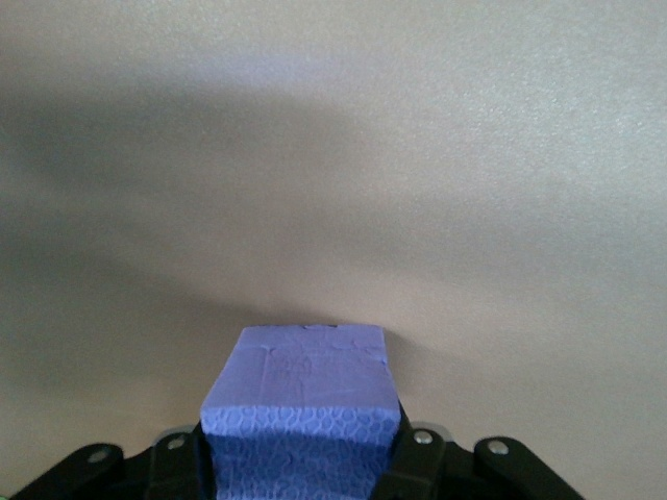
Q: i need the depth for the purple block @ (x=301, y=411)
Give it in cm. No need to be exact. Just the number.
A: 11
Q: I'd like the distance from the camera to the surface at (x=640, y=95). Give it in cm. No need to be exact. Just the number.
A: 14
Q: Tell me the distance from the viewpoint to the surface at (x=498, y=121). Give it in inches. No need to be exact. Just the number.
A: 6
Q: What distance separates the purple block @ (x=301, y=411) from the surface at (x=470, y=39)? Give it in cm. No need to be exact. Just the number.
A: 13
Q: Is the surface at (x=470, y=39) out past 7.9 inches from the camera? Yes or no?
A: No
